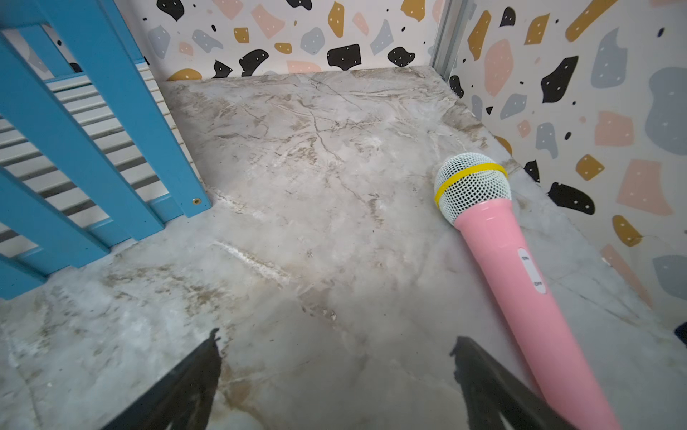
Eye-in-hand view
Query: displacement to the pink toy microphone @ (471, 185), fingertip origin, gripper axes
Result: right 9.0 centimetres; up 2.9 centimetres; forward 9.5 centimetres
